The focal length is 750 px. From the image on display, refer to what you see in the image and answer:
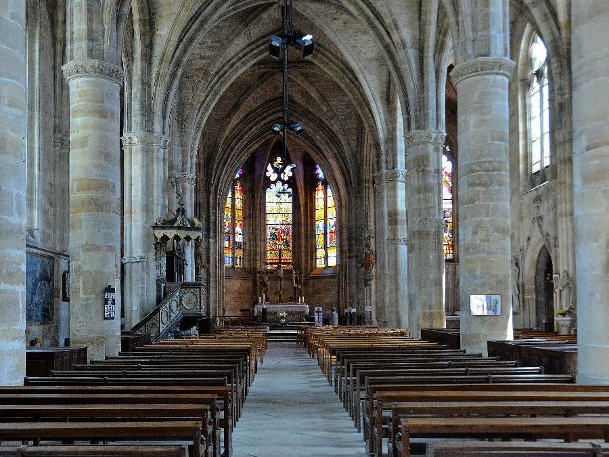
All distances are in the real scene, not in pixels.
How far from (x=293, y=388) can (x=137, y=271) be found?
11.1 meters

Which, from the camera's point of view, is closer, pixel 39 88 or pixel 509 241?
pixel 509 241

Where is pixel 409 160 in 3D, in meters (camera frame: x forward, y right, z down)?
(24.99, 3.47, -2.26)

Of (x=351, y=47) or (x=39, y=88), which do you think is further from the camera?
(x=351, y=47)

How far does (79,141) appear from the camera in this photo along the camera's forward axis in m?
15.4

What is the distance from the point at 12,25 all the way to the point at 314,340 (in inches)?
629

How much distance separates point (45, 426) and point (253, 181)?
158ft

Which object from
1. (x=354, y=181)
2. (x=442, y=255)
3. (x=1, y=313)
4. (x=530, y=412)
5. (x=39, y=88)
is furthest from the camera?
(x=354, y=181)

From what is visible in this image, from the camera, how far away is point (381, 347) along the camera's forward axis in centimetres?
1499

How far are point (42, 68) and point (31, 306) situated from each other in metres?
6.65

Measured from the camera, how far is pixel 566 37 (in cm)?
2247

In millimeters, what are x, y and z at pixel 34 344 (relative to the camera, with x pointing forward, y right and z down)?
(18590, -6770, 2916)

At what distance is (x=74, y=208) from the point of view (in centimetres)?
1528

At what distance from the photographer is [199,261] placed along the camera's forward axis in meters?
33.1

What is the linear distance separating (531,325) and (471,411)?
72.3ft

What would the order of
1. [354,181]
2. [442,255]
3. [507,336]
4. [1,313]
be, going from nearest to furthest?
1. [1,313]
2. [507,336]
3. [442,255]
4. [354,181]

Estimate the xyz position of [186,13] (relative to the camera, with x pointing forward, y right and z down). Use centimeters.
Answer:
(2601, -411, -748)

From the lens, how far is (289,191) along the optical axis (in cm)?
5359

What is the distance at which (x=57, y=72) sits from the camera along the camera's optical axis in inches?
857

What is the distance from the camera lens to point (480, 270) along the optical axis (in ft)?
51.8

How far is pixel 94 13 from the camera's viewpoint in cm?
1608

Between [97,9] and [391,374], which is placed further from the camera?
[97,9]

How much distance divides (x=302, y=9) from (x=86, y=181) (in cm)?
1712
